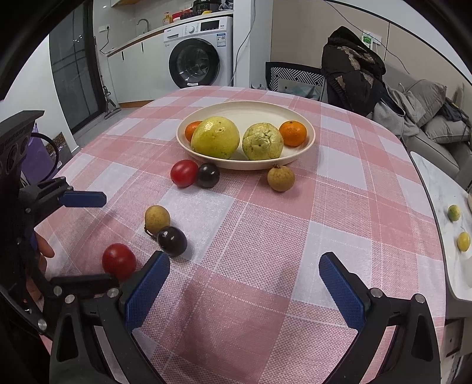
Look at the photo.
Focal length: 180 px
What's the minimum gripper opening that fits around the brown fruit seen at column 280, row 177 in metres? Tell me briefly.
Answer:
The brown fruit seen at column 280, row 177: about 0.027 m.
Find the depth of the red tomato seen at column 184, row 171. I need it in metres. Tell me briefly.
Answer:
Estimated at 0.177 m.
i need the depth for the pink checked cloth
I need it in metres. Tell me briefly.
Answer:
0.116 m, roughly.
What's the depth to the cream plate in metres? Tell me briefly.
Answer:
Looks like 0.303 m.
